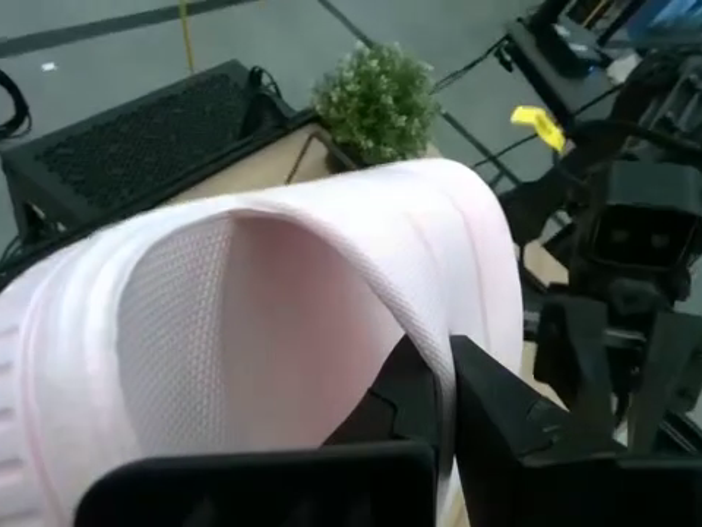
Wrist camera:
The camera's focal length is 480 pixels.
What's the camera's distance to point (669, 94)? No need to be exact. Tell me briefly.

From the lens, point (669, 94) is about 44 centimeters away.

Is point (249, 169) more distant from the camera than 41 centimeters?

Yep

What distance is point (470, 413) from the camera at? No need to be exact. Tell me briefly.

Point (470, 413) sits 8 centimeters from the camera.

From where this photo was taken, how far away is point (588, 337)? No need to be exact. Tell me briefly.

Looking through the camera, point (588, 337) is about 21 centimeters away.

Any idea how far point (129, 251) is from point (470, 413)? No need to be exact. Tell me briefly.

The direct distance between point (129, 251) and point (470, 413) works out to 8 centimeters.

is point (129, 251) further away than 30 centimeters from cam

Nope

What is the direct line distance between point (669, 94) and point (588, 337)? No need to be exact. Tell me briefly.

Going straight from point (669, 94) to point (588, 337) covers 36 centimeters.

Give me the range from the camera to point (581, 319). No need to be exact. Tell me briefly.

The camera is separated from point (581, 319) by 22 centimeters.

